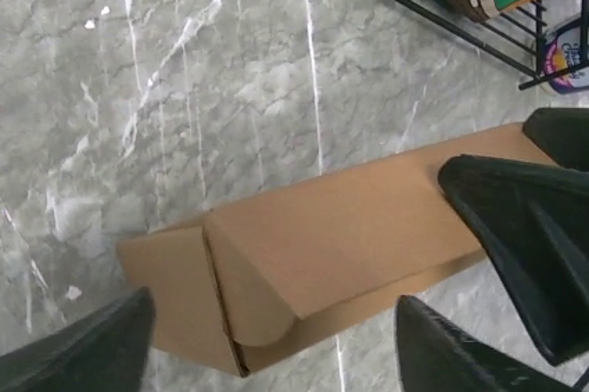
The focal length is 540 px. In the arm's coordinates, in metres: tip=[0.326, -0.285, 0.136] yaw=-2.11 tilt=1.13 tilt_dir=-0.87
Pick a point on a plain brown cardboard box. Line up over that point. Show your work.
Plain brown cardboard box: at (272, 272)
Going straight down, the gripper lands at: (219, 306)
Gap right in the image ~ 0.007 m
Gap up in the image ~ 0.010 m
Image right, in the arm's axes = (cos(yaw), sin(yaw)) = (cos(-2.11), sin(-2.11)) = (-0.513, -0.858)
Image up, in the arm's axes = (-sin(yaw), cos(yaw)) = (0.858, -0.513)
Move = gap right * image right + gap up * image up = 0.007 * (-0.513, -0.858) + 0.010 * (0.858, -0.513) = (0.005, -0.011) m
Goal = tip + move = (0.326, -0.285) + (0.005, -0.011) = (0.331, -0.296) m
Length of the move = sqrt(0.005**2 + (-0.011)**2) = 0.012 m
Lined up before the move (within 0.02 m)? 0.012 < 0.02, so yes
